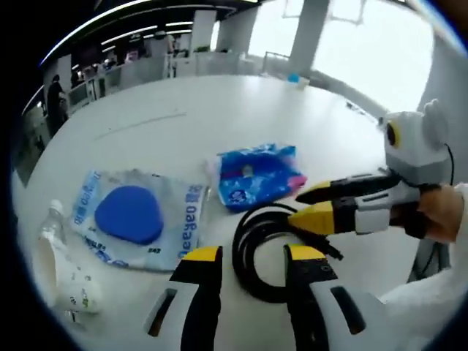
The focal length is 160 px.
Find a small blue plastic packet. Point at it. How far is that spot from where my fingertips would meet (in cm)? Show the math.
Where the fingertips would meet: at (246, 240), depth ≈ 12.4 cm
Small blue plastic packet: at (252, 177), depth ≈ 21.6 cm
Ahead = object depth - fingertip depth = 21.6 - 12.4 = 9.2 cm
Right of the fingertips ≈ 0.7 cm
Down from the fingertips ≈ -5.4 cm
Distance = √(ahead² + right² + down²) = √(9.2² + 0.7² + (-5.4)²) = 10.7 cm
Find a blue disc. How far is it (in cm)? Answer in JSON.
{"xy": [129, 215], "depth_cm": 14.1}
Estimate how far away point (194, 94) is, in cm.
46.7
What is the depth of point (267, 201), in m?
0.201
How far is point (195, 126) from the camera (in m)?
0.309
